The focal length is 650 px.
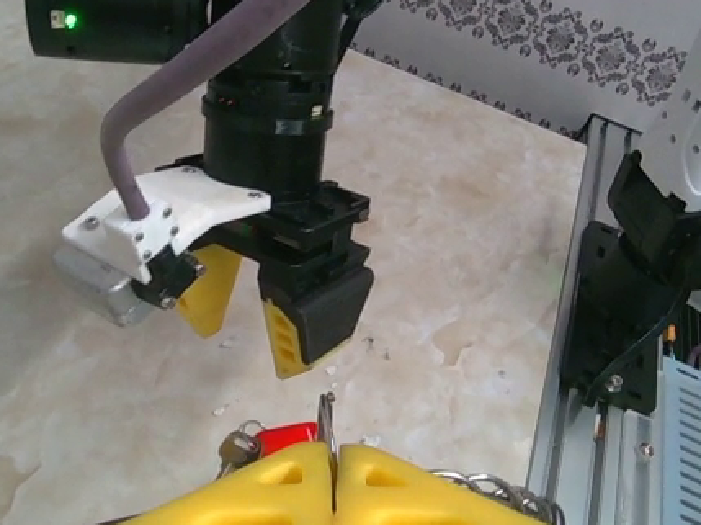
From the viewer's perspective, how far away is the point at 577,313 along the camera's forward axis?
52.3 cm

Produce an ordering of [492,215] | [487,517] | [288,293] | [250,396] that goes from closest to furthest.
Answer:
[487,517] < [288,293] < [250,396] < [492,215]

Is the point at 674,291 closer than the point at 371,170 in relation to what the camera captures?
Yes

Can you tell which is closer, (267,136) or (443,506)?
(443,506)

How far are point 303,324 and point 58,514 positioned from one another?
0.598 ft

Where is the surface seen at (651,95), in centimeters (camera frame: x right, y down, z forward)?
(34.2, -19.0, 73.4)

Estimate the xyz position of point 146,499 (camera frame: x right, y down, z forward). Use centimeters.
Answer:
(-11.4, 13.2, 35.6)

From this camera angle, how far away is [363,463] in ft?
0.280

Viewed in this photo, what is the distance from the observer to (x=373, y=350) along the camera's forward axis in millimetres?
463

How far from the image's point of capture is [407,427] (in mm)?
427

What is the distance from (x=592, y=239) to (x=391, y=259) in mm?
195

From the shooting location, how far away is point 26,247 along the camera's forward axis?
1.484 feet

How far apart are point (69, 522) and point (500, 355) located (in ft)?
1.014

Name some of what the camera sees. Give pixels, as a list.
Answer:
- purple cable (245,35)

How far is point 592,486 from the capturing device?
0.431m

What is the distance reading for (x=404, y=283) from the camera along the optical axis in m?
0.515

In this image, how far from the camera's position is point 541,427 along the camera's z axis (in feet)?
1.486

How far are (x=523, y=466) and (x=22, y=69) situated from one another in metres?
0.551
